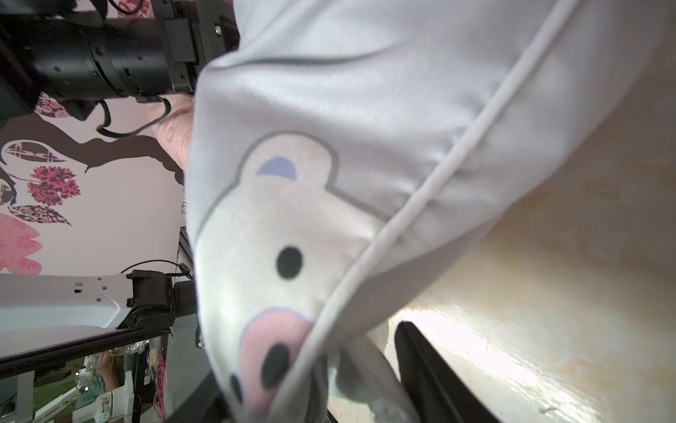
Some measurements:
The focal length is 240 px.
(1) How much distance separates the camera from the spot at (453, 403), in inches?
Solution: 2.0
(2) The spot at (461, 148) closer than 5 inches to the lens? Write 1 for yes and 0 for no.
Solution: 1
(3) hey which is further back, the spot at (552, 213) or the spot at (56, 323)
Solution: spot at (56, 323)
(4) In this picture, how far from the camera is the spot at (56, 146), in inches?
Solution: 20.9
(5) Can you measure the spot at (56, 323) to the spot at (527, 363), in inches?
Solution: 20.4
